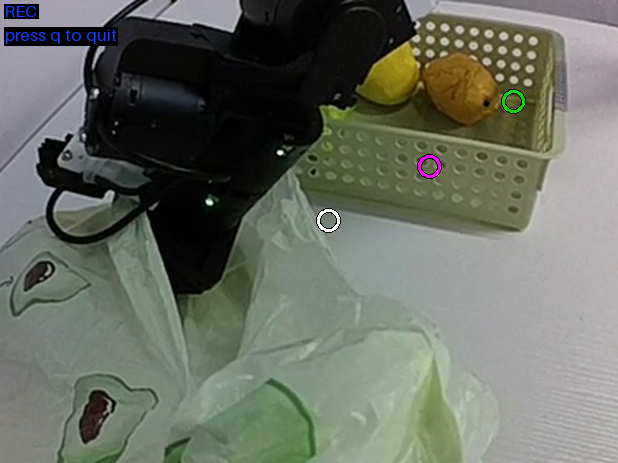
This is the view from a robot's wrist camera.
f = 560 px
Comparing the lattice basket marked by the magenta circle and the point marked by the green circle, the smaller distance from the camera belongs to the lattice basket marked by the magenta circle.
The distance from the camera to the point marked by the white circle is 18 inches.
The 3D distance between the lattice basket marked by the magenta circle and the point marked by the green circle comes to 8 inches.
